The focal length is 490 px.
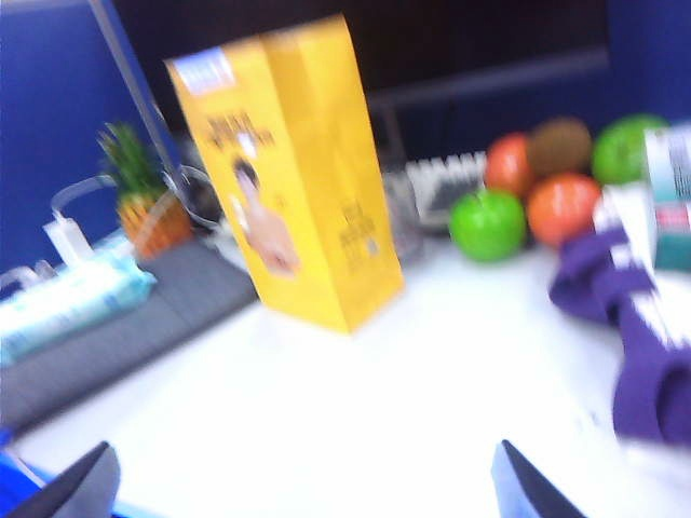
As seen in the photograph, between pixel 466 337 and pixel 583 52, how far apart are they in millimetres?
311

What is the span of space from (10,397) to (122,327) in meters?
0.131

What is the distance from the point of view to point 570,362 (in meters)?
0.381

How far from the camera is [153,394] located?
496 mm

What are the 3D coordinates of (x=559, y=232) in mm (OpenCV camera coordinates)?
(206, -25, 488)

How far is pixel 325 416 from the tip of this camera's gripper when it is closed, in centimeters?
32.1

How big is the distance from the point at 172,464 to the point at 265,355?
0.442 ft

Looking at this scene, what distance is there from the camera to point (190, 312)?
22.98 inches

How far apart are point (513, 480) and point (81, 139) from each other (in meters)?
0.996

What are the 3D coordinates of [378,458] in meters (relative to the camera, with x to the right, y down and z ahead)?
(0.019, 0.143, 0.350)

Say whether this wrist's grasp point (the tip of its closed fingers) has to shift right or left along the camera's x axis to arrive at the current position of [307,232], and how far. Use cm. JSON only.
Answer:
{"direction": "left", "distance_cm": 3.1}

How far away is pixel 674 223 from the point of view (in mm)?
334

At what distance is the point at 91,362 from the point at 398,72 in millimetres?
481

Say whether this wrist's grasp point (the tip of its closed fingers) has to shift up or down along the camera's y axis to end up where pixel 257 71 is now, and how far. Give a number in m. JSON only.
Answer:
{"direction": "up", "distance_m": 0.183}

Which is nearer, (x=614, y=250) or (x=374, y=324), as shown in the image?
(x=614, y=250)

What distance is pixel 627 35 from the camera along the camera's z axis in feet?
1.922

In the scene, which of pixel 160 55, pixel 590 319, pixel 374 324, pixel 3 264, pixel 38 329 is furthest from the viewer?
pixel 3 264

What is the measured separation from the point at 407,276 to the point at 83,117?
0.704 meters

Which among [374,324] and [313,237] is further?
[374,324]

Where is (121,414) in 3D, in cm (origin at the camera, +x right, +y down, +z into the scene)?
(-22.4, 15.4, 48.1)

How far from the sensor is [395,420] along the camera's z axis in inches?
14.84

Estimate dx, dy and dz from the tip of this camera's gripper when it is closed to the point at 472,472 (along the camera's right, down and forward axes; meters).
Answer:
(0.087, 0.103, 0.225)

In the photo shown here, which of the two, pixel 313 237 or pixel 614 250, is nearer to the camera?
pixel 614 250

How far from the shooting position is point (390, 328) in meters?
0.485

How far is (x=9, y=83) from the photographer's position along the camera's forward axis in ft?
2.611

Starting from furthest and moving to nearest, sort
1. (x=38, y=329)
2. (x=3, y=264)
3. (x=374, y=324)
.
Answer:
(x=3, y=264) > (x=38, y=329) > (x=374, y=324)

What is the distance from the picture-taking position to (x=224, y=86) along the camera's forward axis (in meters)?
0.421
